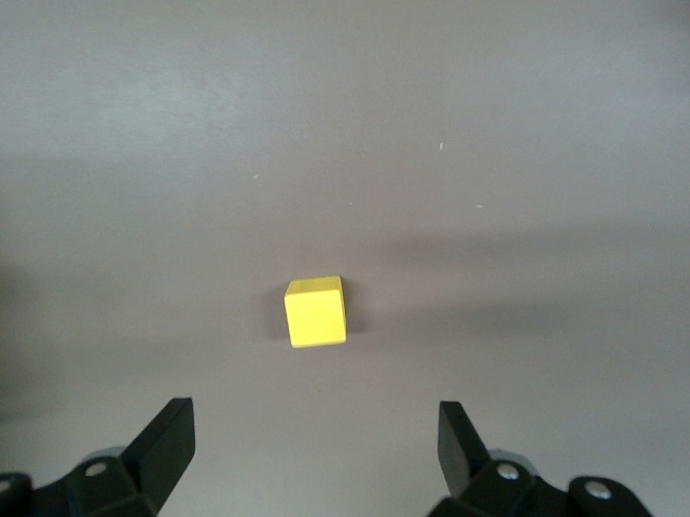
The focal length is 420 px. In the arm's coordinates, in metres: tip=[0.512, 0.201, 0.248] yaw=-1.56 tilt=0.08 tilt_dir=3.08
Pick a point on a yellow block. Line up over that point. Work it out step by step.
Yellow block: pixel (315, 306)
Where the gripper would land: (335, 271)
Gap right in the picture ≈ -0.016 m
Gap up in the picture ≈ -0.020 m
Picture right, in the arm's axes = (cos(yaw), sin(yaw)) = (cos(-1.56), sin(-1.56)) = (0.011, -1.000)
Picture up, in the arm's axes = (-sin(yaw), cos(yaw)) = (1.000, 0.011)
Move = gap right * picture right + gap up * picture up = -0.016 * (0.011, -1.000) + (-0.020) * (1.000, 0.011) = (-0.020, 0.016) m
Goal = tip + move = (0.512, 0.201) + (-0.020, 0.016) = (0.492, 0.217) m
Distance to move = sqrt((-0.020)^2 + 0.016^2) = 0.026 m
Lined up to begin with (within 0.02 m)? 0.026 >= 0.02, so no
